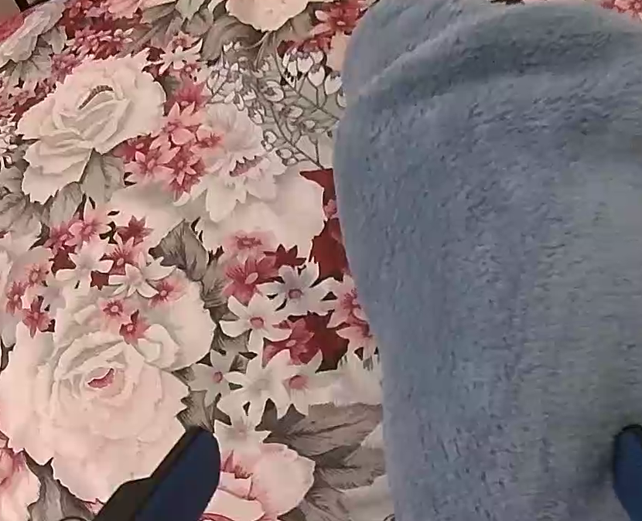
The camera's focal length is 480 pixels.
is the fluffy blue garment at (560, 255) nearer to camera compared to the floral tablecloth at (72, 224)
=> Yes.
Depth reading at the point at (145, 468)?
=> 17.8 centimetres.
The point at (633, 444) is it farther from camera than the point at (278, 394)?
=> No.
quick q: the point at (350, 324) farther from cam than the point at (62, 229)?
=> No.
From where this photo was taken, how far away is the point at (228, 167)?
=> 22.8 centimetres.
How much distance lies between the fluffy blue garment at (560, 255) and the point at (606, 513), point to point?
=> 6.4 centimetres.
